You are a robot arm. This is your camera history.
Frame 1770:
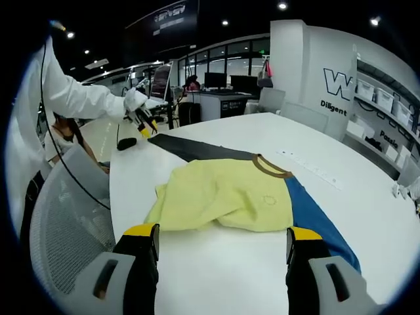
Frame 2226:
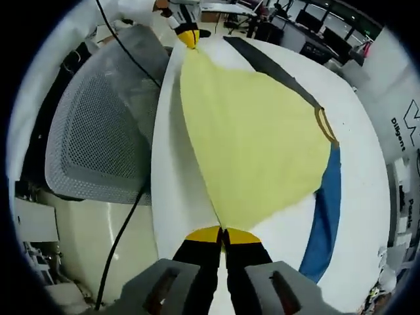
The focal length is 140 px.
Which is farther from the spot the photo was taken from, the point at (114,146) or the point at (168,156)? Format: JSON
{"estimate": "point at (168,156)"}
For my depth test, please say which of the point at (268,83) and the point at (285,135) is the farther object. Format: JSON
{"estimate": "point at (268,83)"}
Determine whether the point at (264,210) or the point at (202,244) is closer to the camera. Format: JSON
{"estimate": "point at (202,244)"}
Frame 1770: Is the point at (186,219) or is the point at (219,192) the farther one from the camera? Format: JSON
{"estimate": "point at (219,192)"}
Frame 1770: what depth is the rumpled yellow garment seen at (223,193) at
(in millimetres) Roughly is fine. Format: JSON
{"estimate_mm": 289}
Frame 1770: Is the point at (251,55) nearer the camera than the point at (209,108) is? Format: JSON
{"estimate": false}
